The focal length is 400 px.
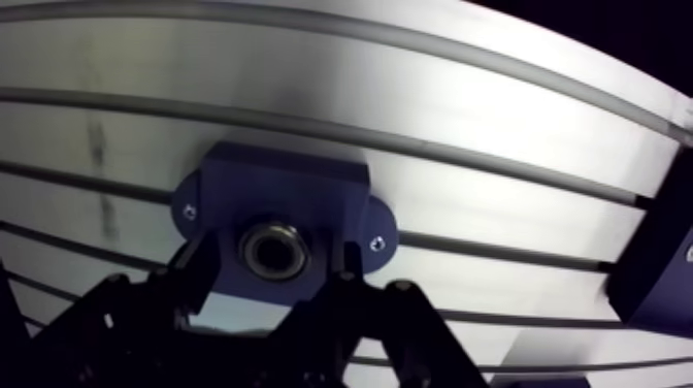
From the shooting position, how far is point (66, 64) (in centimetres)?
16.5

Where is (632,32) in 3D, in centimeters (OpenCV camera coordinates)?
(15.4, -9.2, 15.3)

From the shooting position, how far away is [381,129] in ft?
0.597

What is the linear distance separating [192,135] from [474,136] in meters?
0.139

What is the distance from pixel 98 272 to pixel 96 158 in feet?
0.278

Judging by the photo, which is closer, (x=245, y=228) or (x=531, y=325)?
(x=245, y=228)

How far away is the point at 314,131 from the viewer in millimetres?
189

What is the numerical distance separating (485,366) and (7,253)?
37.7 centimetres

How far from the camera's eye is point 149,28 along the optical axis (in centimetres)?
16.0

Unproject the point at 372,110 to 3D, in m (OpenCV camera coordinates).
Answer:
(0.014, -0.043, 0.178)

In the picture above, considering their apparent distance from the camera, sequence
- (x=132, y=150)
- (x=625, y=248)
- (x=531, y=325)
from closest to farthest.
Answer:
(x=132, y=150)
(x=625, y=248)
(x=531, y=325)

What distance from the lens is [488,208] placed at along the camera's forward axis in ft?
0.656

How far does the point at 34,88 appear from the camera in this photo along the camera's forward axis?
17.0cm

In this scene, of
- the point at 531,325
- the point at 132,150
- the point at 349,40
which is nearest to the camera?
the point at 349,40

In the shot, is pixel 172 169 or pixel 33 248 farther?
pixel 33 248

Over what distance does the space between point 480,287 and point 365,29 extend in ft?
0.518

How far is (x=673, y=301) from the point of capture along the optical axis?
0.227 meters

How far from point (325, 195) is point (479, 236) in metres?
0.092

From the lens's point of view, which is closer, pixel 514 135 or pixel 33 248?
pixel 514 135

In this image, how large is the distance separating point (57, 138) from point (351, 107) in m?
0.170

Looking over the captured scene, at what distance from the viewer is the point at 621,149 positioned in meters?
0.182

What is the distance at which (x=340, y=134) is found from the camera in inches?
7.45

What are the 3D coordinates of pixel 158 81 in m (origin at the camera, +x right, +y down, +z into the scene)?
(-0.090, -0.061, 0.172)
